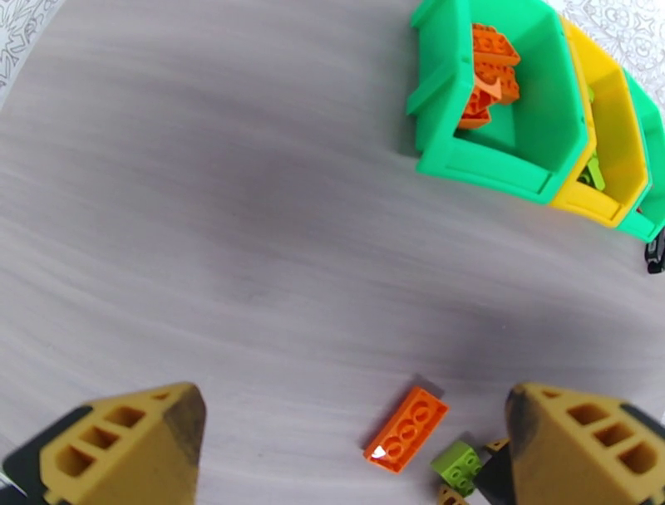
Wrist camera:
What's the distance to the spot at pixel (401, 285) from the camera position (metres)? About 0.232 meters
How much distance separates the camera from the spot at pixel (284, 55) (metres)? About 0.221 meters
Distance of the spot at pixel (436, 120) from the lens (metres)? About 0.195 meters
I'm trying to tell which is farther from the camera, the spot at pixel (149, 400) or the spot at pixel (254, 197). The spot at pixel (254, 197)
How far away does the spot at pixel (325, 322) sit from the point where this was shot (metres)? About 0.215 meters
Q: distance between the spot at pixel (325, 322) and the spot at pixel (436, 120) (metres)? About 0.142 meters
